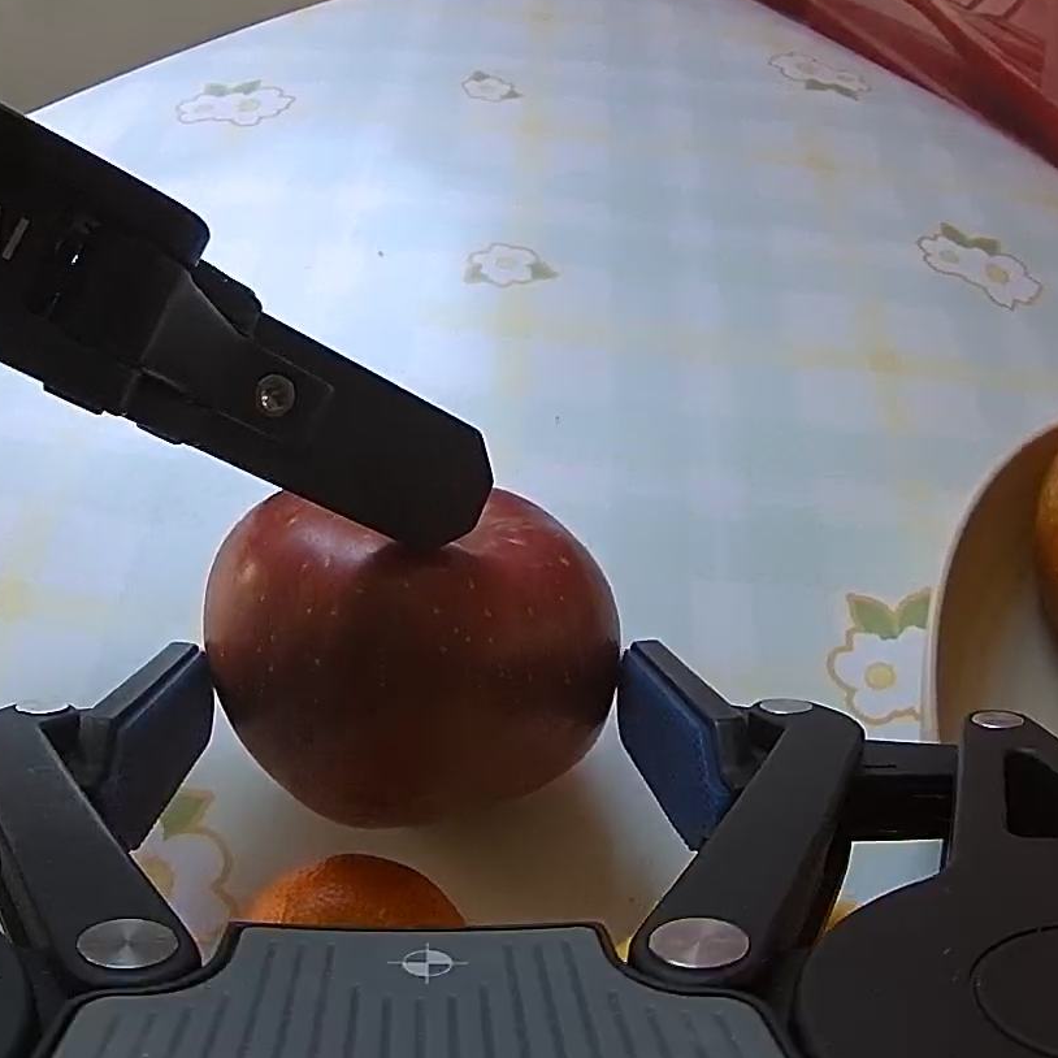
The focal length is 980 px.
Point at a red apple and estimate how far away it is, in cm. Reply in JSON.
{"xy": [406, 688], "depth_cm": 11.6}
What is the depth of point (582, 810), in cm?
17.3
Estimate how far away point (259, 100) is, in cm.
36.4
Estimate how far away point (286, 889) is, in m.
0.13
